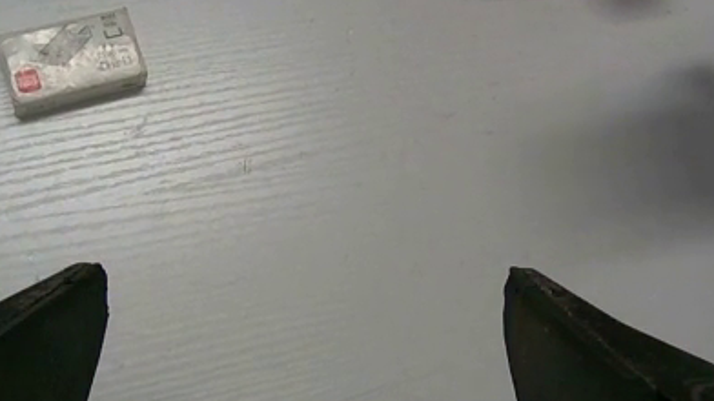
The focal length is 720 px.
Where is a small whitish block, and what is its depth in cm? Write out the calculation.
Location: (70, 61)
Edge pixels: (8, 79), (136, 45)
Span in pixels = √((136 − 8)² + (79 − 45)²) = 132 px
Actual span ≈ 5.1 cm
Distance = focal length × actual span / span in pixels = 720 × 5.1 / 132 = 27.8 cm
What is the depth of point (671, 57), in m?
0.40
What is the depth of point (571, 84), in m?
0.38
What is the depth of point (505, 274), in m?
0.35
